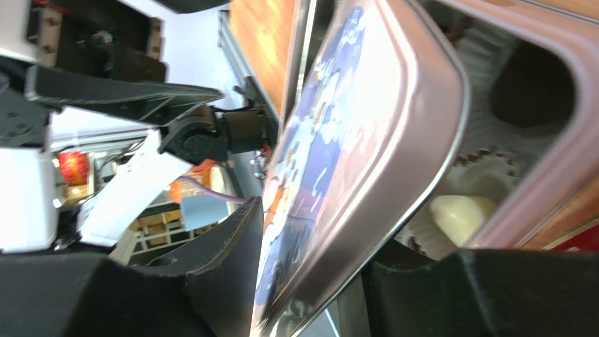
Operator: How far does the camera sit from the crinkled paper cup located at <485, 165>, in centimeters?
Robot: 14
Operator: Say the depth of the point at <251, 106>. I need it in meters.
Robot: 0.48
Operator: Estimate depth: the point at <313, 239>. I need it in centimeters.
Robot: 10
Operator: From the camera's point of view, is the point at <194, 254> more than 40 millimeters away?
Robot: yep
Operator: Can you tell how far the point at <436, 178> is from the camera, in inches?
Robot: 3
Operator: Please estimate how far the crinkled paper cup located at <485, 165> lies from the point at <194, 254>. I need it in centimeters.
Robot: 13
